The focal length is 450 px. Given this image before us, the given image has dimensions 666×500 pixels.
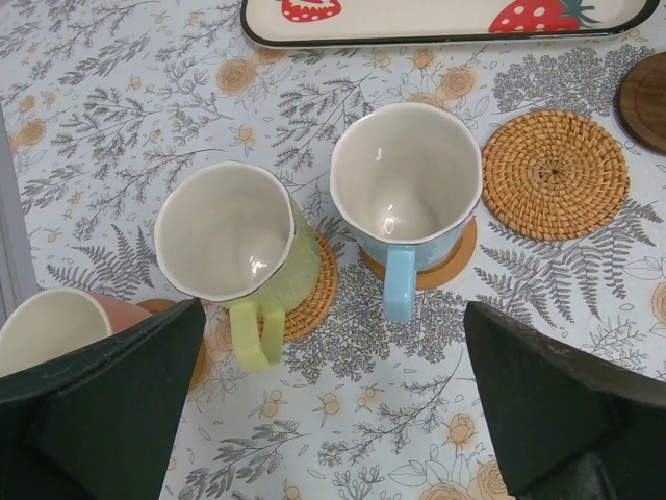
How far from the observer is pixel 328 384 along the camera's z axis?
0.333 meters

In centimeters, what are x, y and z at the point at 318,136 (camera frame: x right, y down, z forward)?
(-1.2, -9.8, 39.1)

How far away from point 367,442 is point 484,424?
0.082 m

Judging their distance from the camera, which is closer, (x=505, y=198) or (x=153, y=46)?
(x=505, y=198)

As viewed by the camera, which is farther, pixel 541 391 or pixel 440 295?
pixel 440 295

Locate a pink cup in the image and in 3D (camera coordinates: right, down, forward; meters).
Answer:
(50, 328), at (-0.185, 0.051, 0.291)

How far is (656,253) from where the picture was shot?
12.29 inches

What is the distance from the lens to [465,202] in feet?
0.812

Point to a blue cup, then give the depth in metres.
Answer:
(406, 189), 0.332 metres

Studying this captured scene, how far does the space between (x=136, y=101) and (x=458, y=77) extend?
1.006 feet

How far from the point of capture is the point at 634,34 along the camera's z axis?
359 mm

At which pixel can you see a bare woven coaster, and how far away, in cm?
(554, 173), 33.8 cm

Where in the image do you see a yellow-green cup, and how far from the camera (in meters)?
(225, 231), 0.314 meters

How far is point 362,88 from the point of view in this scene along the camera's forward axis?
396 millimetres

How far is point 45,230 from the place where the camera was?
423 millimetres

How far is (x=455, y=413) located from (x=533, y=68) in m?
0.283

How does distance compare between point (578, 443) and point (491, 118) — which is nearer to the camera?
point (578, 443)

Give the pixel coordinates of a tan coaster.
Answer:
[442, 266]

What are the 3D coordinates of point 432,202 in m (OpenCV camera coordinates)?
(0.073, -0.035, 0.328)

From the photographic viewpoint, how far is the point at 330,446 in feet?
1.055

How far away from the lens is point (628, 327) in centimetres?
30.3

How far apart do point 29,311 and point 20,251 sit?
198mm
